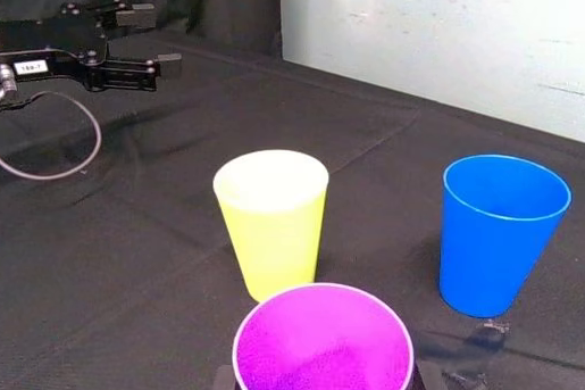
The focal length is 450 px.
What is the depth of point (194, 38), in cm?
77.8
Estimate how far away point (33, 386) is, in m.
0.246
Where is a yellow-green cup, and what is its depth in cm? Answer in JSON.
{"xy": [269, 192], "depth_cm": 28.0}
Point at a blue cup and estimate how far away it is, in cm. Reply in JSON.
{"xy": [504, 204], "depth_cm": 27.4}
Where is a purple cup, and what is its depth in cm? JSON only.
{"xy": [323, 353], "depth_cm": 20.6}
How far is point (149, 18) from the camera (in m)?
0.403
